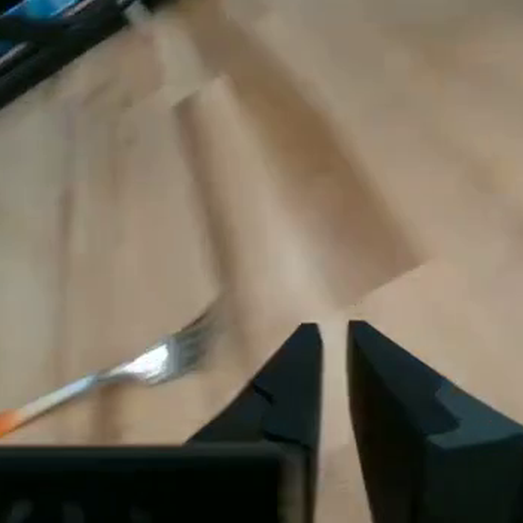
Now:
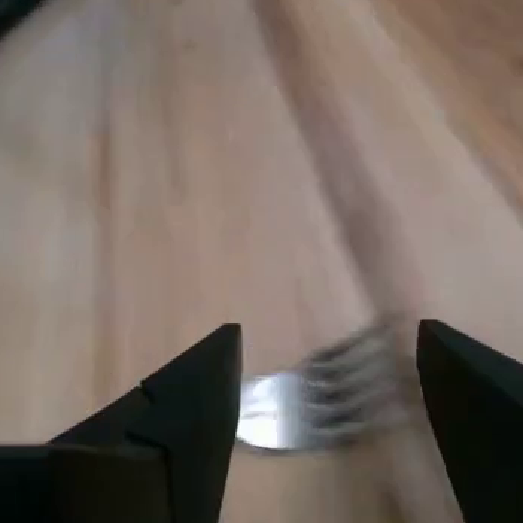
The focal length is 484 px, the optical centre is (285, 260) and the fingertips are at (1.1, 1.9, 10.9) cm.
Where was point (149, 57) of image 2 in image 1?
[101, 148]
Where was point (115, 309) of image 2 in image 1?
[67, 321]
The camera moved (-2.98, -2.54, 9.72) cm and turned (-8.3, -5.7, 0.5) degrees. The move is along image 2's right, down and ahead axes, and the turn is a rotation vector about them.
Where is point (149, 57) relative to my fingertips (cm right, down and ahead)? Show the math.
Same point in image 1: (101, 148)
Lens distortion: small
Without the rotation = (101, 148) rotated by (8.3, 5.7, -0.5) degrees = (146, 78)
Shift in y = 78 - 57 = 21 px
Pixels from centre = 78 - 260 = -182 px
Depth = (focal length × move down - pixels from centre × move ahead) / shift = (484 × (-2.54) - (-182) × 9.72) / 21 = (-1229.36 - (-1769.04)) / 21 = 539.68 / 21 = 25.7 cm
Right of the camera = (x - centre x) × depth / focal length = (149 - 285) × 25.7 / 484 = -7.2 cm
Down from the camera = (y - centre y) × depth / focal length = (57 - 260) × 25.7 / 484 = -10.8 cm
Offset = (right, down, depth) - fingertips = (-7.2, -10.8, 25.7) - (1.1, 1.9, 10.9) = (-8.3, -12.7, 14.8) cm
Would closing now pinch that exact spot? no
